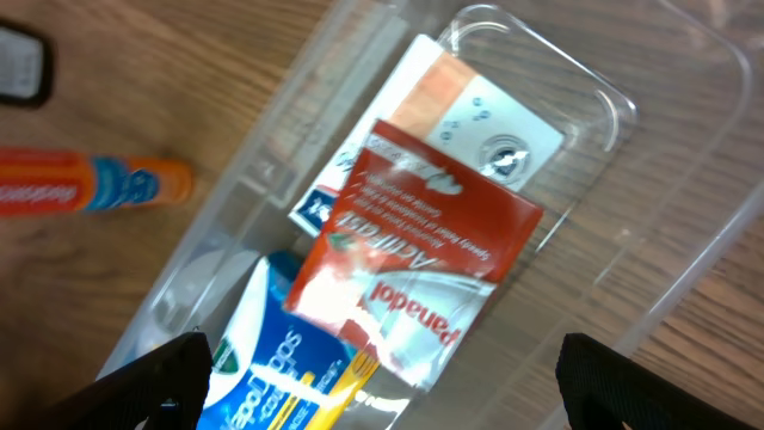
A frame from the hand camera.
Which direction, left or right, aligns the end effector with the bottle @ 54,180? left
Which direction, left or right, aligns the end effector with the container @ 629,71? right
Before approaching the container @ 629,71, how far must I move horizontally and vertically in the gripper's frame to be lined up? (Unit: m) right: 0.128 metres; up: 0.056 metres
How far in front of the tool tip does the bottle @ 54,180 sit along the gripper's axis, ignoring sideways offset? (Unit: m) 0.077 metres
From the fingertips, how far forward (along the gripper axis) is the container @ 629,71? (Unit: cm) 13.8 centimetres
